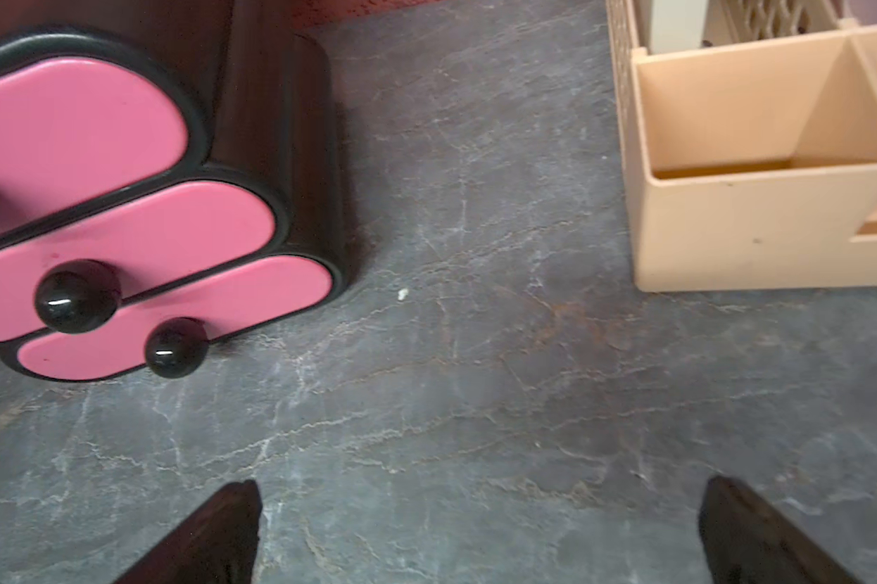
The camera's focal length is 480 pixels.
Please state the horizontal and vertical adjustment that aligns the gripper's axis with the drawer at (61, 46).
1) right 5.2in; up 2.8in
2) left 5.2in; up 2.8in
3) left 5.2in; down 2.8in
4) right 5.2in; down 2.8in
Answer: 2)
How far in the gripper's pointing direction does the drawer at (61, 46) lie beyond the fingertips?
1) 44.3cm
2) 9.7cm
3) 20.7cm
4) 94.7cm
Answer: 2)
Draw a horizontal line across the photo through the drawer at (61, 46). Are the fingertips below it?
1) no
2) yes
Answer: 2)
